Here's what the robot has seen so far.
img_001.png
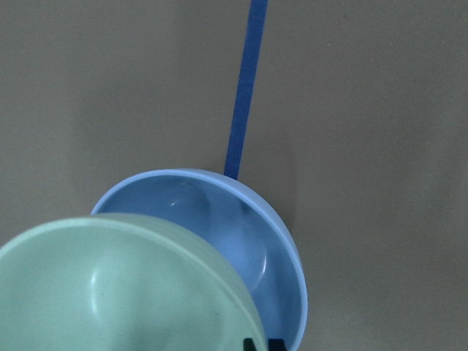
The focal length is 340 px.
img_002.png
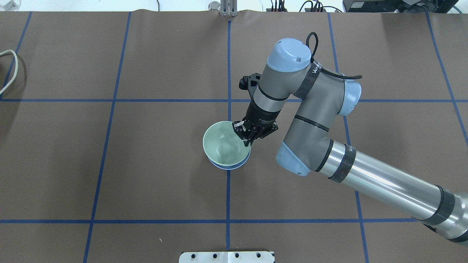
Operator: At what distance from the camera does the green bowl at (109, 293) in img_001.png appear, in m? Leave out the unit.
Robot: 0.187
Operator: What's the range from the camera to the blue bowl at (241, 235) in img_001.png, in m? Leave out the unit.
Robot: 0.216
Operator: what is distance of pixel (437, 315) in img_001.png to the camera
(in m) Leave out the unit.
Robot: 0.205
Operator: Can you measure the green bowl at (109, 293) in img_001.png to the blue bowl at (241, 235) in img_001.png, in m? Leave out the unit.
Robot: 0.084
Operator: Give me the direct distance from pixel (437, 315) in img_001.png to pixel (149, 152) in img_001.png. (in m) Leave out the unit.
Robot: 0.212
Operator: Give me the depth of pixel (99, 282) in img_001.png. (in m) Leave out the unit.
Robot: 0.185
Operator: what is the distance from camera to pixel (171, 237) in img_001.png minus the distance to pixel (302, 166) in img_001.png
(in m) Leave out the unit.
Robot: -0.044
